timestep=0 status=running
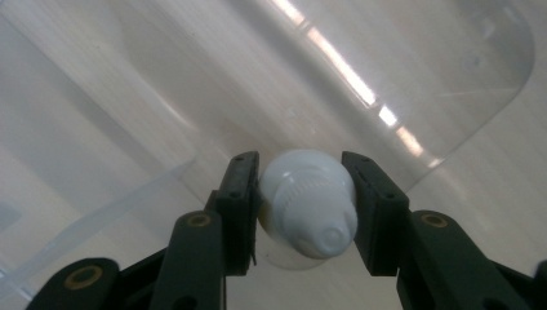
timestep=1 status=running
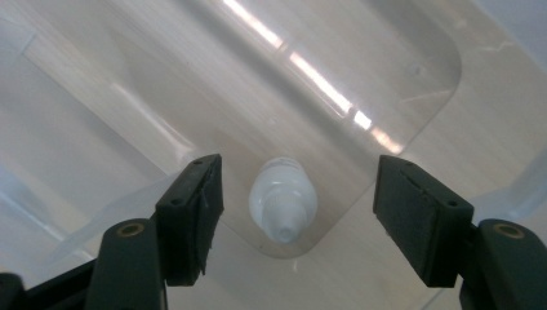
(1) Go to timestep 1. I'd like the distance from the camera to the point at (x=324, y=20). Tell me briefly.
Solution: The point at (x=324, y=20) sits about 16.8 cm away.
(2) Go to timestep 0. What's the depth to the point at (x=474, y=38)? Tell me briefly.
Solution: 13.7 cm, roughly.
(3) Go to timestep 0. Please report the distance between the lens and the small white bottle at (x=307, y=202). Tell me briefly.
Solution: Looks like 7.2 cm.
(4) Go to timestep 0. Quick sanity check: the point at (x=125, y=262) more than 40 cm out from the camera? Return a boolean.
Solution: False
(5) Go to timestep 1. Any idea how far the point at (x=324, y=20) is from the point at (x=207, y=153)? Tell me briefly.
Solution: It's about 10.8 cm.
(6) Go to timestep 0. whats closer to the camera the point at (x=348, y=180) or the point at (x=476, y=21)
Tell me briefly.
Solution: That would be the point at (x=348, y=180).
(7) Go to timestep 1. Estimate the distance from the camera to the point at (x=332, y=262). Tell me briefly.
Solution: 18.6 cm, roughly.
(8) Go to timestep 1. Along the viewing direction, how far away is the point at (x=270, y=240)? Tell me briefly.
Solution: About 18.4 cm.
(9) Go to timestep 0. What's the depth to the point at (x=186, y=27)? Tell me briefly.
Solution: 14.0 cm or so.
